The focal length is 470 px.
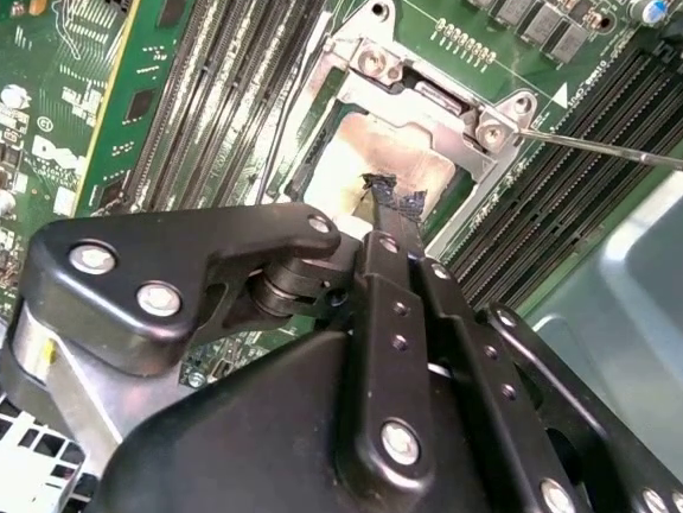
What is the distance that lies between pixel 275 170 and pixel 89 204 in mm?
61

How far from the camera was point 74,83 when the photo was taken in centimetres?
15.5

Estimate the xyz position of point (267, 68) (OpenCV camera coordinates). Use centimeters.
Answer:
(-2.4, -6.0, 14.8)

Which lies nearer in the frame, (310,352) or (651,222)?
(310,352)

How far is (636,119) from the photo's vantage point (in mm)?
156

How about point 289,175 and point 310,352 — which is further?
point 289,175

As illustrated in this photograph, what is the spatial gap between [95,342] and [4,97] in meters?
0.134

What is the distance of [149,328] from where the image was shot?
65 millimetres

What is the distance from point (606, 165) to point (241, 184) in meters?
0.130

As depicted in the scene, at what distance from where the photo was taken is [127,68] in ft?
0.406

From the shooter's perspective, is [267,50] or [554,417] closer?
[554,417]

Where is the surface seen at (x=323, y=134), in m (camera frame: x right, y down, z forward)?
(-0.006, -0.041, 0.157)

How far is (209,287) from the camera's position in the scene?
3.75 inches

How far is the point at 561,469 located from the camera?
2.82 inches

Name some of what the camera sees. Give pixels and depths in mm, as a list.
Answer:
- thin steel lever rod [618, 151]: 114 mm

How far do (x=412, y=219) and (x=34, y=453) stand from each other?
225 mm

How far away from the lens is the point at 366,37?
0.460 ft

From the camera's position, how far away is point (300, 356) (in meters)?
0.080
